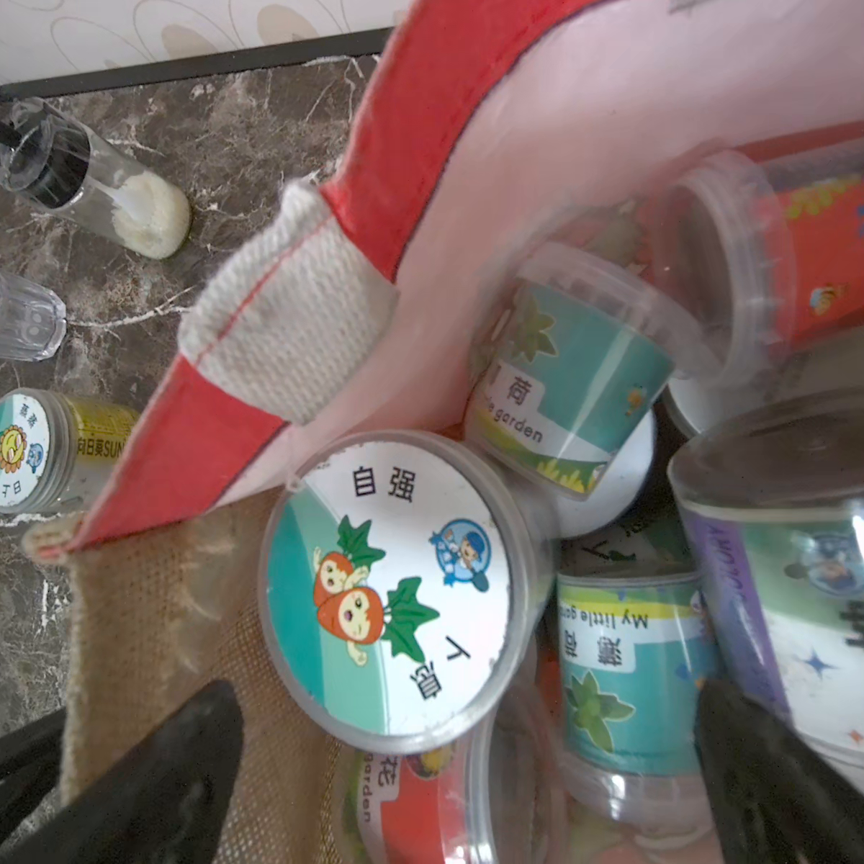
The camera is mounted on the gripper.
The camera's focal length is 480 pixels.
From the viewpoint of this photo, the sunflower jar located at 18,448 is 33.9 cm away.
The lateral correction needed for the seed jars located at 594,381 is to the right.
The straight-line distance between the gripper tips and the radish-lid jar located at 391,590 is 4.6 cm.
Taken left-right from the claw, the sunflower jar located at 18,448 is located 31.8 cm left.
In the wrist view, the vertical jog that puts the tool tip in line with the seed jars located at 594,381 is 3.1 cm up.
